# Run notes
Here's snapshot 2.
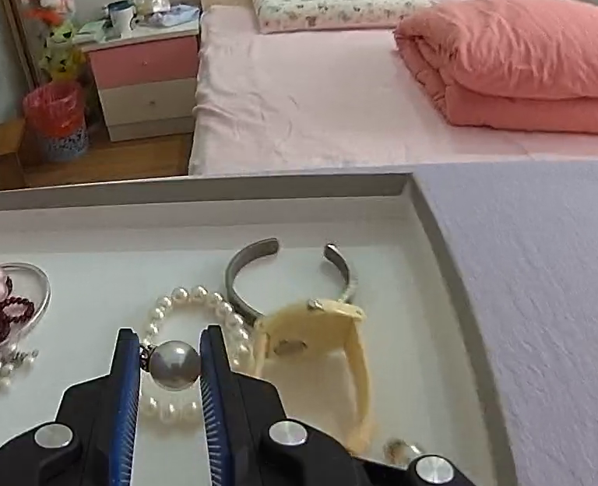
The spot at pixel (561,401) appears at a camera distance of 19.7 cm.
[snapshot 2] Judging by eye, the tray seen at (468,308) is 20.1 cm from the camera.
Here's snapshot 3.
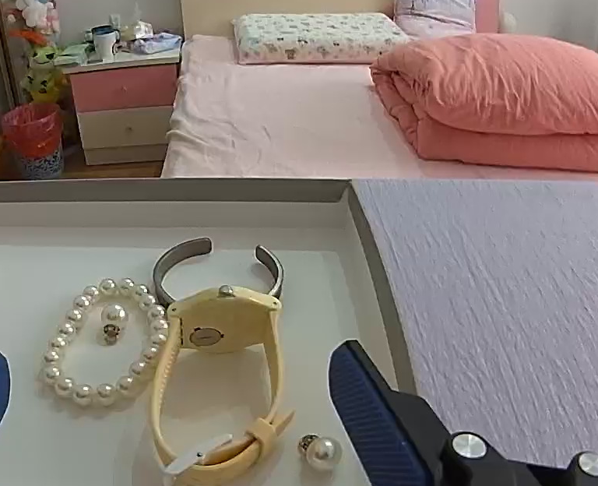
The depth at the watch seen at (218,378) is 20.0 cm.
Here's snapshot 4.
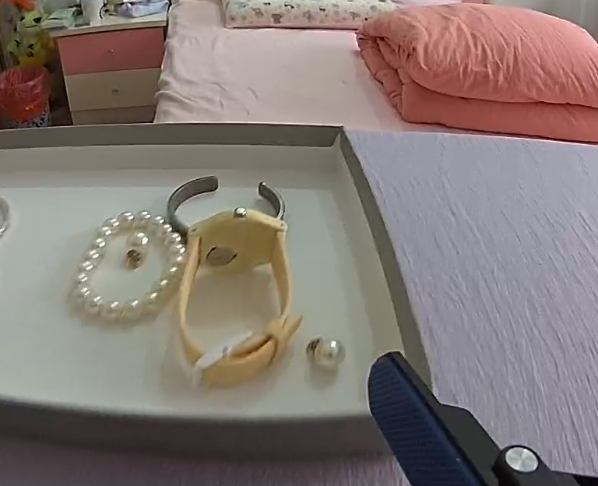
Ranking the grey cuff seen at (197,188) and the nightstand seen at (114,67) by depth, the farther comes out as the nightstand.
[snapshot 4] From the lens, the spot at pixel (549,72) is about 100.0 cm away.
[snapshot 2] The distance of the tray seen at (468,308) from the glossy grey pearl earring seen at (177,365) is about 13.6 cm.
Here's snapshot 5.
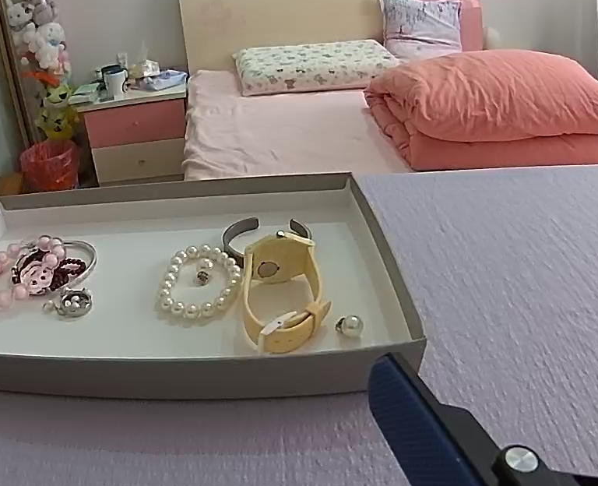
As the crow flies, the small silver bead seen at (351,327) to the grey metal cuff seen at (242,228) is 13.9 cm.
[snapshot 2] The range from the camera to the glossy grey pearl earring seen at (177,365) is 11.4 cm.
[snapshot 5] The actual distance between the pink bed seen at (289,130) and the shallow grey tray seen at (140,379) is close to 130.2 cm.
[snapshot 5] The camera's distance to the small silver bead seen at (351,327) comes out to 28.1 cm.
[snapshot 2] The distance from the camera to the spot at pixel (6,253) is 26.6 cm.
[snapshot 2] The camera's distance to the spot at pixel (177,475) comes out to 17.2 cm.
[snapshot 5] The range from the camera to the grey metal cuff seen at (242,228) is 38.1 cm.
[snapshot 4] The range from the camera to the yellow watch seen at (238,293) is 23.2 cm.
